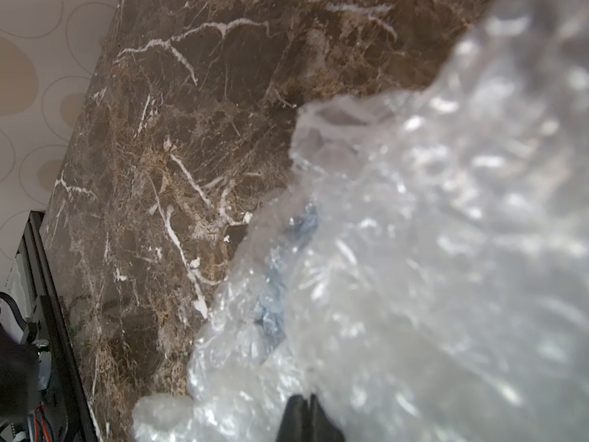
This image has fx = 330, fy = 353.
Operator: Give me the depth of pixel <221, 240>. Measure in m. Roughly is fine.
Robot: About 0.22 m
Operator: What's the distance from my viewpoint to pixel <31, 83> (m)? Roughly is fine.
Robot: About 0.51 m
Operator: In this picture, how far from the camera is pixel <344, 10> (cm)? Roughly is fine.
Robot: About 19 cm
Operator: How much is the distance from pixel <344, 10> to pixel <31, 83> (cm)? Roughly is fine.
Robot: About 54 cm
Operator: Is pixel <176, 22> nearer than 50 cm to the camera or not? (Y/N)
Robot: Y
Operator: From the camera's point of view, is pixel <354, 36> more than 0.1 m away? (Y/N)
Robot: Y
